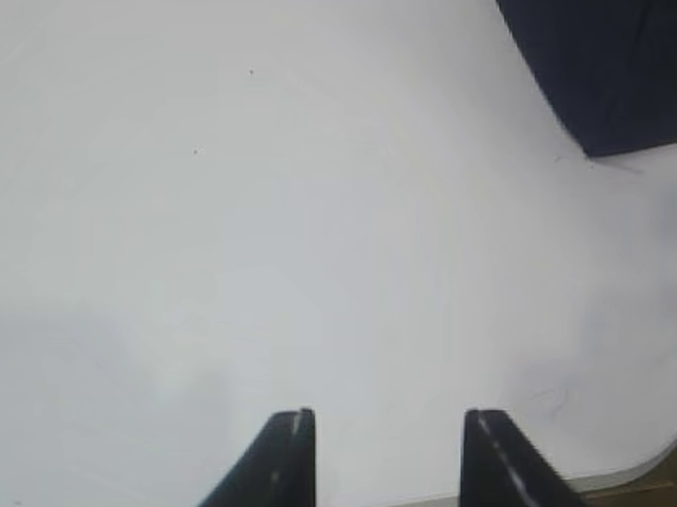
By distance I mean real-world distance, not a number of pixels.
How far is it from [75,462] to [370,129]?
0.229 metres

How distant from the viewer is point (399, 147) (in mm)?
435

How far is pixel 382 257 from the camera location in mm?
390

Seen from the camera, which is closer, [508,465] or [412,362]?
[508,465]

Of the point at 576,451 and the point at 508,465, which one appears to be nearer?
the point at 508,465

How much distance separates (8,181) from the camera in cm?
45.9

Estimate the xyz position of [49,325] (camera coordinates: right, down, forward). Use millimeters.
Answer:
(-139, 35, 391)

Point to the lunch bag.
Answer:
(666, 10)

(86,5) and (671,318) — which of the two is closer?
(671,318)

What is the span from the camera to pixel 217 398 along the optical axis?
1.159 ft

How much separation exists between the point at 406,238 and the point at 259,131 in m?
0.119

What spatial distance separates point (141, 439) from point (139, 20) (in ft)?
1.014

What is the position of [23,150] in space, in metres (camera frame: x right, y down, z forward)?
(-0.182, -0.060, 0.474)

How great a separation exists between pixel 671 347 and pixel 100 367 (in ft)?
0.836

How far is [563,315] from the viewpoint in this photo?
0.355 m

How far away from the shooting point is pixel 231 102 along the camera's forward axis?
47.6 centimetres

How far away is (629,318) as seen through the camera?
34.9 centimetres

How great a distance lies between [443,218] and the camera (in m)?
0.400
